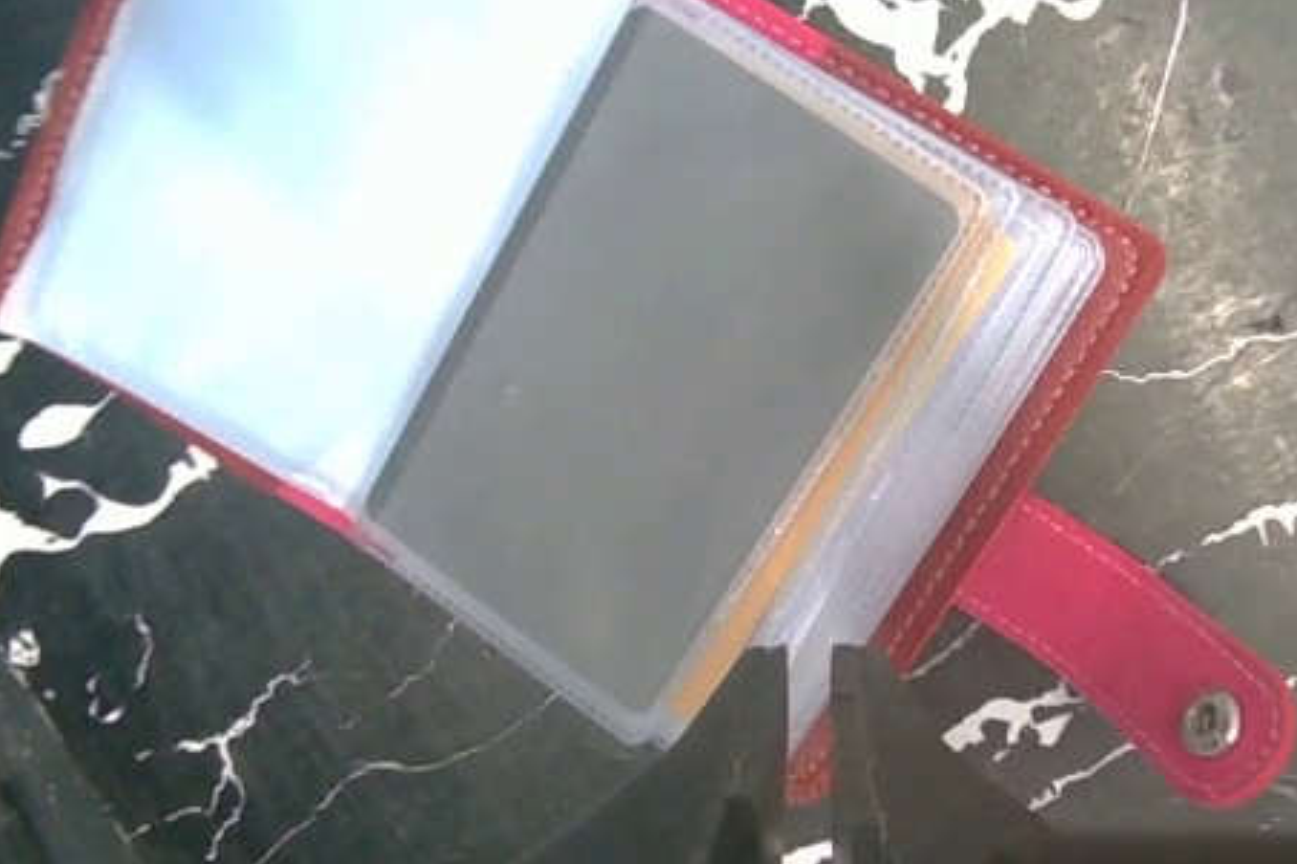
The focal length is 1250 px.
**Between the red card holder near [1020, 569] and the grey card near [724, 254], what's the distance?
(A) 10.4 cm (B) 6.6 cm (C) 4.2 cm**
B

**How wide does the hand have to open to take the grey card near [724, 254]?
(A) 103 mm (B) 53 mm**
B

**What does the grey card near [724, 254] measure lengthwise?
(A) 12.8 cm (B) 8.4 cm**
B

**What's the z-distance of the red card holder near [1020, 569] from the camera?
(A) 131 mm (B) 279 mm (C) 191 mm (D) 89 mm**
C

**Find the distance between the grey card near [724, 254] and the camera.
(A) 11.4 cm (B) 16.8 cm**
B

